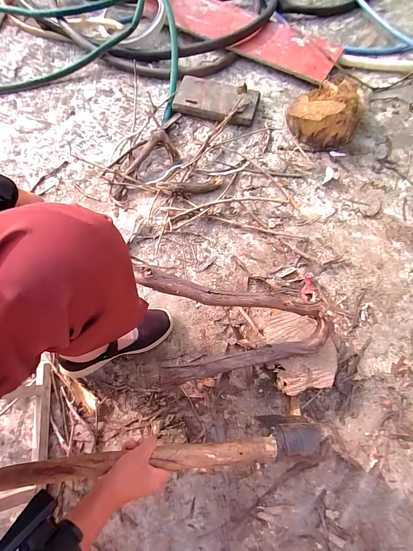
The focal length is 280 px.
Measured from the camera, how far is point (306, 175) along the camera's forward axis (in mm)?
777

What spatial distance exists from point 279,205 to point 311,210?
8.4 centimetres

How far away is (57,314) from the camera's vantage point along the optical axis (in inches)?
8.04

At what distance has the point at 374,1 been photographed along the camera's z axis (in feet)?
3.545

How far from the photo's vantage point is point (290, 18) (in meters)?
1.038

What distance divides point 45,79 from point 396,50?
46.89 inches

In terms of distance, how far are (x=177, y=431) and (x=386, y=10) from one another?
1.580 meters

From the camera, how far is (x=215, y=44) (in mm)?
915

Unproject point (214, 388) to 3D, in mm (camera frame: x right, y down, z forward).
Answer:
(16, 235, 582)

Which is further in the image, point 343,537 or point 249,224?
point 249,224

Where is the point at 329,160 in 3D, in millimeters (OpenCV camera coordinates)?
(351, -327, 798)

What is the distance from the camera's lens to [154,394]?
1.966 feet

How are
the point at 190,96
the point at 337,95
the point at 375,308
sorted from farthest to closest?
1. the point at 190,96
2. the point at 337,95
3. the point at 375,308

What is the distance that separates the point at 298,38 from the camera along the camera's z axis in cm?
93.5

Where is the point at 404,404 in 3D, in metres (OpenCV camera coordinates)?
(0.406, 0.265, 0.574)

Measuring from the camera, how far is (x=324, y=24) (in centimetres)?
102.7

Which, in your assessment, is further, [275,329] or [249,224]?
[249,224]

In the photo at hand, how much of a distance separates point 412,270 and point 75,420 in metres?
0.829

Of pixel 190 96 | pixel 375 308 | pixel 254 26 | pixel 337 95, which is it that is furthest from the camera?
pixel 254 26

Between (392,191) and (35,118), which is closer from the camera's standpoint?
(392,191)

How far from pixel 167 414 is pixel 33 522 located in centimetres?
28.5

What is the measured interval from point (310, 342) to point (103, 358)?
0.391 m

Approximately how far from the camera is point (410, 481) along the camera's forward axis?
529 mm
